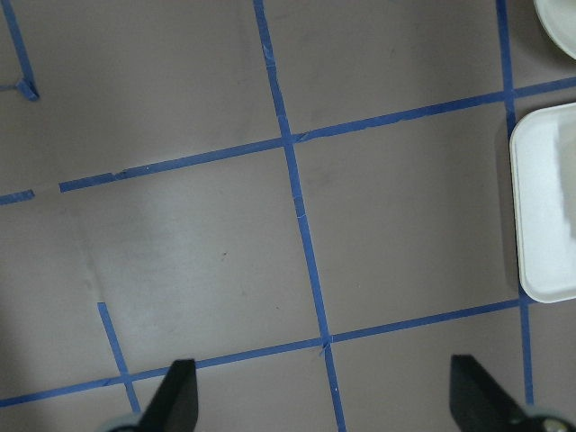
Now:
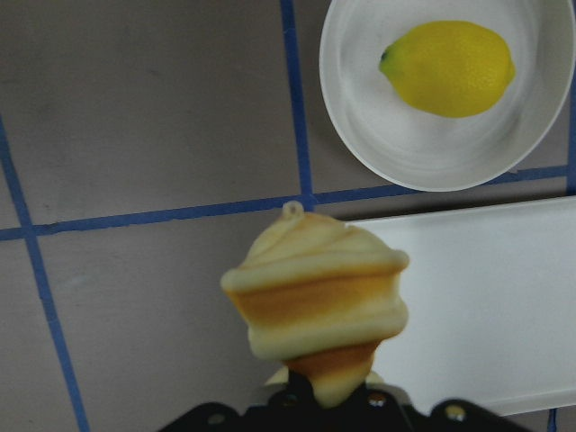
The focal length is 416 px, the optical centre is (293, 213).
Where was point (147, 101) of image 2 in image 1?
[384, 22]
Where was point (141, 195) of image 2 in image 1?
[376, 102]
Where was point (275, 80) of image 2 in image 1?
out of view
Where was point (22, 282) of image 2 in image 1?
[279, 184]
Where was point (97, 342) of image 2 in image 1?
[336, 233]
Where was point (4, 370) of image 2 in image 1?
[261, 263]
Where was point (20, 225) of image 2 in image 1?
[281, 135]
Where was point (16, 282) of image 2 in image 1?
[275, 184]
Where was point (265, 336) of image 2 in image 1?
out of view
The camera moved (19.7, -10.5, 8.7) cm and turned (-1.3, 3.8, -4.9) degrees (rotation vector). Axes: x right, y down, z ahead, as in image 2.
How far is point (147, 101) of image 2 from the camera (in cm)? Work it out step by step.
In image 1: (384, 22)
Lens distortion: small
Corrected for the turn = (384, 22) rotated by (1.3, -3.8, 4.9) degrees = (373, 20)
Disparity in x = 373 − 147 = 226 px
Pixels from centre = 373 − 293 = 80 px
Depth = (focal length × move right − pixels from centre × move ahead) ÷ disparity = (416 × 19.7 − 80 × 8.7) ÷ 226 = (8195.2 − 696) ÷ 226 = 7499.2 ÷ 226 = 33.2 cm
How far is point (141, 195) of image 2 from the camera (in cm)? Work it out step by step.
In image 1: (376, 102)
Lens distortion: small
Corrected for the turn = (376, 102) rotated by (1.3, -3.8, 4.9) degrees = (358, 99)
Disparity in x = 358 − 141 = 217 px
Pixels from centre = 358 − 293 = 65 px
Depth = (focal length × move right − pixels from centre × move ahead) ÷ disparity = (416 × 19.7 − 65 × 8.7) ÷ 217 = (8195.2 − 565.5) ÷ 217 = 7629.7 ÷ 217 = 35.2 cm
